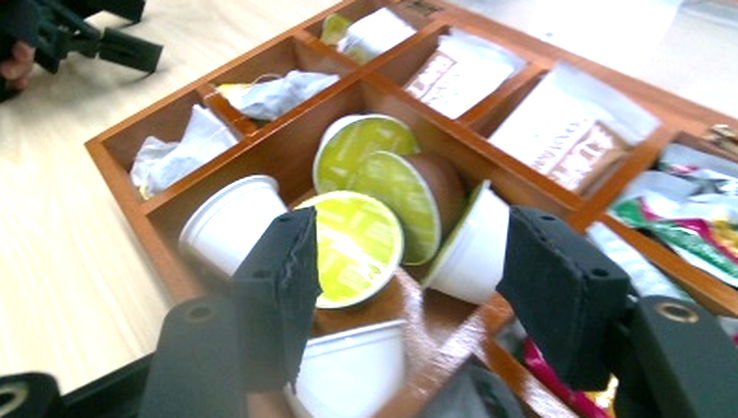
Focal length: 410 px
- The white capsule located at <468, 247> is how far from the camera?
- 14.5 cm
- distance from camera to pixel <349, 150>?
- 18.9 cm
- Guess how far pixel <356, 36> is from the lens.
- 23.7 cm
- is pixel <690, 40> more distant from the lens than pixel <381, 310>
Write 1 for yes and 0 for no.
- 1
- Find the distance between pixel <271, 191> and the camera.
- 18.4 cm
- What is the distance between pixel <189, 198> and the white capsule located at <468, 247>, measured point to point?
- 12.1 cm
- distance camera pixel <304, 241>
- 8.6 cm
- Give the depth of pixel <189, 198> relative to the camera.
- 17.9 cm
